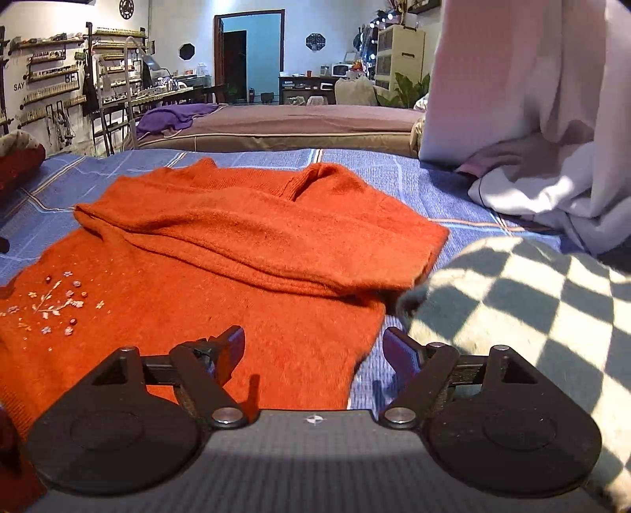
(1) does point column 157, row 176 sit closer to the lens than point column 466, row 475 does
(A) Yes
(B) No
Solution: B
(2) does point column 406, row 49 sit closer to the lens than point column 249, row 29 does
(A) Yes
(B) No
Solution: A
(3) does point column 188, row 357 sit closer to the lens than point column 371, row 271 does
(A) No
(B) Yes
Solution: B
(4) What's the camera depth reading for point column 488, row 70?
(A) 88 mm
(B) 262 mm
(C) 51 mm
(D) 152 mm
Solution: B
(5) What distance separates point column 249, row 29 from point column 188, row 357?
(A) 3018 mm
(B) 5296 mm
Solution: B
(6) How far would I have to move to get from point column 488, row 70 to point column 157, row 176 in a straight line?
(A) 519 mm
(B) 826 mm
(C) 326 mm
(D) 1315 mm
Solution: A
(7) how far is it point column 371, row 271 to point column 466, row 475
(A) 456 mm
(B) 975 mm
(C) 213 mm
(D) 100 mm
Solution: C
